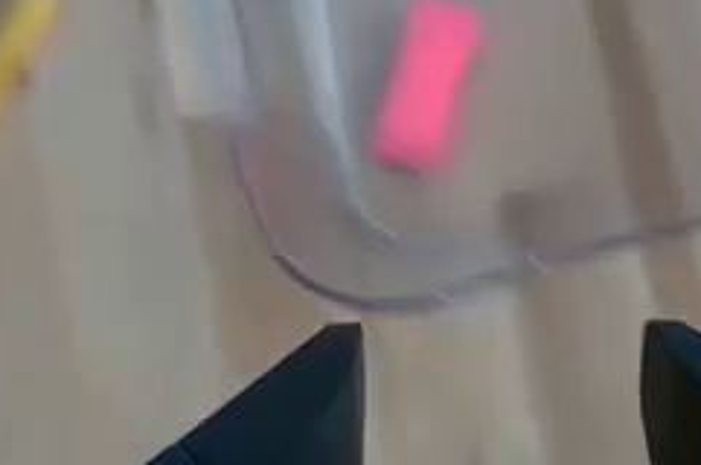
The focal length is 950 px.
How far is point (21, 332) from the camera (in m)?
0.297
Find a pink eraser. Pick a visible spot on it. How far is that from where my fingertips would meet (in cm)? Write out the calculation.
Where the fingertips would meet: at (515, 364), depth ≈ 10.9 cm
Pink eraser: at (417, 126), depth ≈ 29.5 cm
Ahead = object depth − fingertip depth = 29.5 − 10.9 = 18.6 cm
Right of the fingertips ≈ -1.3 cm
Down from the fingertips ≈ -4.3 cm
Straight-line distance = √(ahead² + right² + down²) = √(18.6² + (-1.3)² + (-4.3)²) = 19.1 cm
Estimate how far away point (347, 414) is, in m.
0.087
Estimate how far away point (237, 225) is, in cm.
30.2
